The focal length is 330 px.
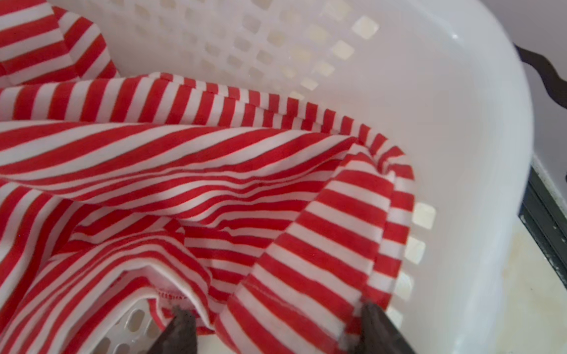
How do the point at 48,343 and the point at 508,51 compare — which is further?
the point at 48,343

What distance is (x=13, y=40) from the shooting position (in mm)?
128

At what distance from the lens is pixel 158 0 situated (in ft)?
0.396

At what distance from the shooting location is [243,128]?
12.3 centimetres

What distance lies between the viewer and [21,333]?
0.420 ft

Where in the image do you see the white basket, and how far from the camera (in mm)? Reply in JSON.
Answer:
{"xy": [457, 84], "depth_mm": 90}

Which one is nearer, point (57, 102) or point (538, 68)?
point (57, 102)

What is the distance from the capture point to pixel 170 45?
0.141m

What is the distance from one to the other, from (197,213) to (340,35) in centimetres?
8.8

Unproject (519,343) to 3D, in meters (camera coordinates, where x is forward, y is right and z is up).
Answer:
(0.236, 0.156, -0.102)

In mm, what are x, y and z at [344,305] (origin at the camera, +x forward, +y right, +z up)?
(98, 17, -33)

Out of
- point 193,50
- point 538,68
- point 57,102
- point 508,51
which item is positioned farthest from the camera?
point 538,68

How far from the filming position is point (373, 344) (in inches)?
3.34

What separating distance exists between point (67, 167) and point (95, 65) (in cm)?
5.0

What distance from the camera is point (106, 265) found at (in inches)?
5.23

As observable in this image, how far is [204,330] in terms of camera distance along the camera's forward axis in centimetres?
15.2

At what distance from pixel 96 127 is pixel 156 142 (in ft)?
0.066

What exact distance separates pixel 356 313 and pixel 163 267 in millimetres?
77
